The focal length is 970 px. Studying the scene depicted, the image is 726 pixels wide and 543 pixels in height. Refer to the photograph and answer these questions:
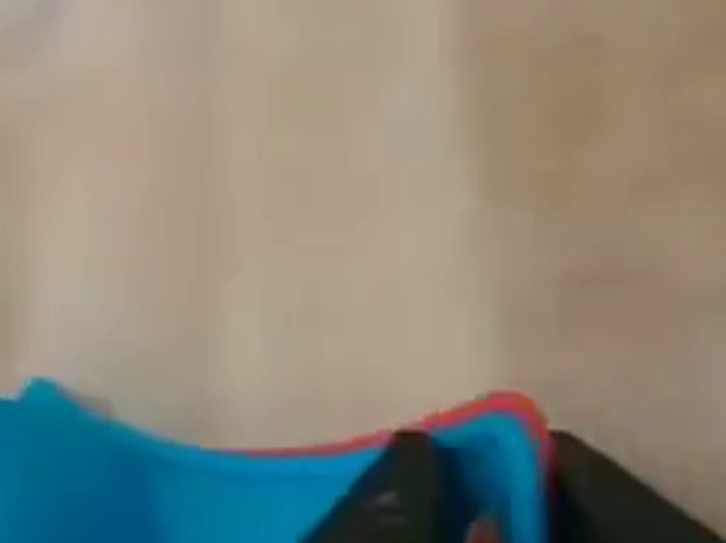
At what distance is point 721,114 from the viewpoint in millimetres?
103

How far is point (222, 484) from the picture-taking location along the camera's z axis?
0.387 ft

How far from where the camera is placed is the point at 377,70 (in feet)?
0.43

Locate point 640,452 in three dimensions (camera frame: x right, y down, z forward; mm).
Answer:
(28, 18, 96)

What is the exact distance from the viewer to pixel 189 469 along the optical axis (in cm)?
12.2

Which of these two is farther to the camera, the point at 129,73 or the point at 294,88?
the point at 129,73

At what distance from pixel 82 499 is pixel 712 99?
0.08 m

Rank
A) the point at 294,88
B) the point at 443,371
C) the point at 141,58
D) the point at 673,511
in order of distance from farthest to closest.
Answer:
the point at 141,58
the point at 294,88
the point at 443,371
the point at 673,511

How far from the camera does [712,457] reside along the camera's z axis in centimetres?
9.2

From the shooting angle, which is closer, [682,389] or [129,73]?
[682,389]

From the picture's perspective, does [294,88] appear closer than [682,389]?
No

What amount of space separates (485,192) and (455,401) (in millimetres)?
25

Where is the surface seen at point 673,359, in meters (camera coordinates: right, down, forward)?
(0.032, 0.009, 0.097)

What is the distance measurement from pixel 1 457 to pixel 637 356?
0.07 m

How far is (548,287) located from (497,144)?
2.0cm

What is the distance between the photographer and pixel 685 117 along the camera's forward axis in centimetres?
10.5

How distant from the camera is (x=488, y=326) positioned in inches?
4.33

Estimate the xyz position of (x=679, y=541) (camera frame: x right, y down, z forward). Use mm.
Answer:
(25, 22, 75)

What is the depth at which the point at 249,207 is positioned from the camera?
0.447 feet

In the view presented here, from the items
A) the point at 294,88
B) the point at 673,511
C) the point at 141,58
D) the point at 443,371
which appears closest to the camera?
the point at 673,511

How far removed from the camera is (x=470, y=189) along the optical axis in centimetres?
11.7

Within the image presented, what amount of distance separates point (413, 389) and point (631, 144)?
0.04 metres

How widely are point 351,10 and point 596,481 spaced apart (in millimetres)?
78
